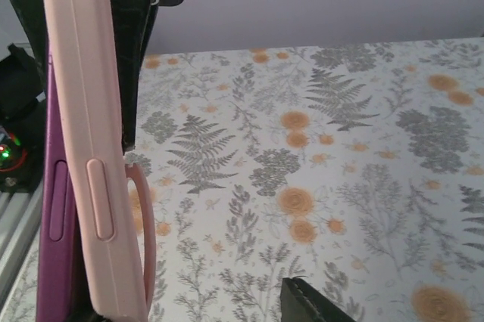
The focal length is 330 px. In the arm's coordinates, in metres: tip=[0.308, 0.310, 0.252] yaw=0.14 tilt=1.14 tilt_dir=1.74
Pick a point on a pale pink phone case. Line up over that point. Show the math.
Pale pink phone case: at (78, 18)
Spot straight below the gripper: below the image
Offset right in the image ≈ -0.019 m
Offset up in the image ≈ 0.030 m
Image right, in the arm's axes = (cos(yaw), sin(yaw)) = (cos(0.14), sin(0.14)) = (0.990, 0.140)
Image up, in the arm's axes = (-sin(yaw), cos(yaw)) = (-0.140, 0.990)
Move = offset right × image right + offset up × image up = -0.019 × (0.990, 0.140) + 0.030 × (-0.140, 0.990) = (-0.023, 0.027) m
New position = tip + move = (0.308, 0.310) + (-0.023, 0.027) = (0.285, 0.337) m
Length of the move = √((-0.023)² + 0.027²) = 0.035 m
Lined up before the move (within 0.02 m)? 0.035 ≥ 0.02, so no
